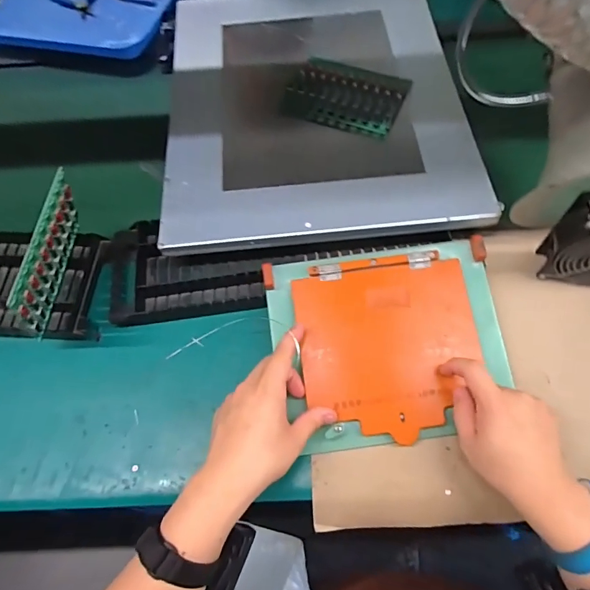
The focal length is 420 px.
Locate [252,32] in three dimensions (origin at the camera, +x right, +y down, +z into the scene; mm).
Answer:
(-67, -426, 708)

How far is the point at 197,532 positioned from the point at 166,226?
1.138 feet

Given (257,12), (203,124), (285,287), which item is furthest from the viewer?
(257,12)

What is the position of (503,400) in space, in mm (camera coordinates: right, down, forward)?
(189, 96, 367)

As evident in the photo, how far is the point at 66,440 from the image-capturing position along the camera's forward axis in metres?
0.47

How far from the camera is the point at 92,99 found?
3.395 ft

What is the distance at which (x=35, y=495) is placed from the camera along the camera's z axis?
0.45 metres

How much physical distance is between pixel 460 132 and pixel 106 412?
1.856 ft

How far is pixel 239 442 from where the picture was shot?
1.230 ft

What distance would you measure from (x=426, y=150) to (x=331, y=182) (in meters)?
0.13

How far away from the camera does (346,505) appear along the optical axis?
0.42 metres

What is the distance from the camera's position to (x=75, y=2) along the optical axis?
0.85m

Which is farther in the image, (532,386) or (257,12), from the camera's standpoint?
(257,12)

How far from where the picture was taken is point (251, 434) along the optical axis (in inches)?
14.83

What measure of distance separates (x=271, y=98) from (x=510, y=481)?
571 mm

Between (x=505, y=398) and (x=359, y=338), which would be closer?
(x=505, y=398)

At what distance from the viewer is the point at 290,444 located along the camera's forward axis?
1.283ft

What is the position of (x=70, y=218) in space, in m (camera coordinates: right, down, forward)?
(-0.270, -0.090, 0.520)

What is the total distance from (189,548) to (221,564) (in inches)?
1.96

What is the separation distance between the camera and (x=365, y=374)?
454mm

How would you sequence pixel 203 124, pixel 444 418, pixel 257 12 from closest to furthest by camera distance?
pixel 444 418
pixel 203 124
pixel 257 12

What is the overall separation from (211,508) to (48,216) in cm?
34.4

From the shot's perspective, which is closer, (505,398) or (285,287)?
(505,398)
